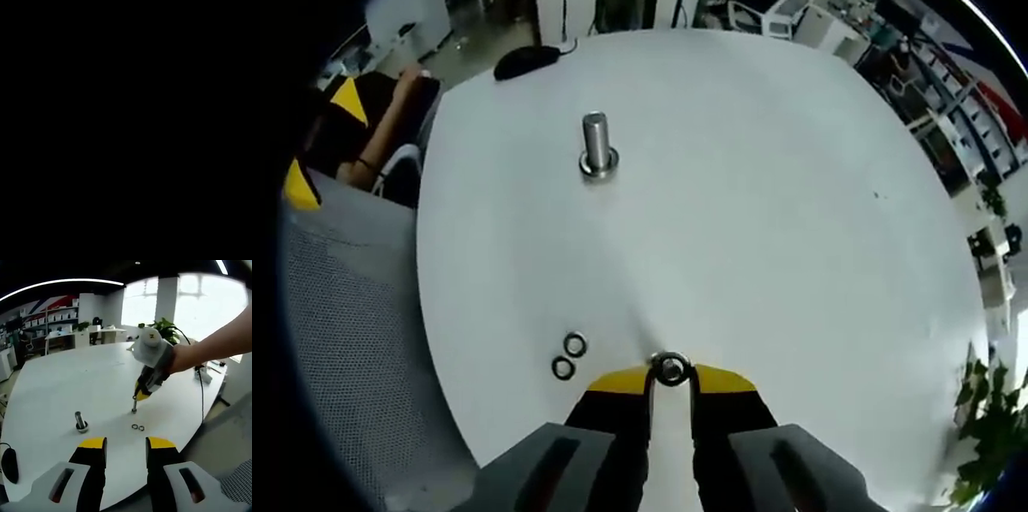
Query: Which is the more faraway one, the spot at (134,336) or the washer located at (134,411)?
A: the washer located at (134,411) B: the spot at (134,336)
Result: B
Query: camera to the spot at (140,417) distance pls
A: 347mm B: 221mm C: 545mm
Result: A
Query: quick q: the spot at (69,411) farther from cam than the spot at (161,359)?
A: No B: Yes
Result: B
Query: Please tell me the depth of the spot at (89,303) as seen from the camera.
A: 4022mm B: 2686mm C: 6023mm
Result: A
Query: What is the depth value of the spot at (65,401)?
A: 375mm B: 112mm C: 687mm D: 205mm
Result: A
